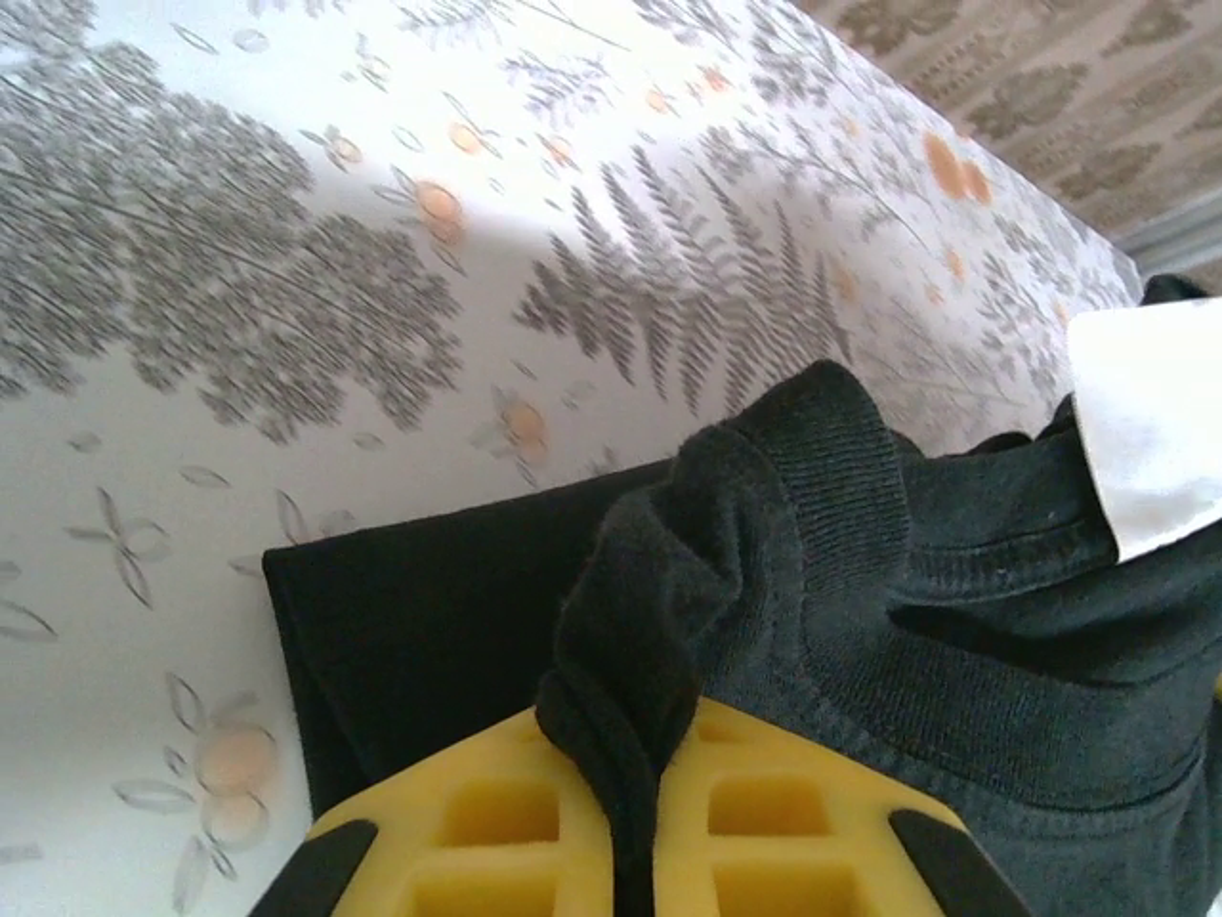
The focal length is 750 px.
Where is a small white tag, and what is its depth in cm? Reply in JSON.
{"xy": [1146, 430], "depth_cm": 14.4}
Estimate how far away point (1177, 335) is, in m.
0.144
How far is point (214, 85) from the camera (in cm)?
16.0
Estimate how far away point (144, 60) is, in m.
0.152
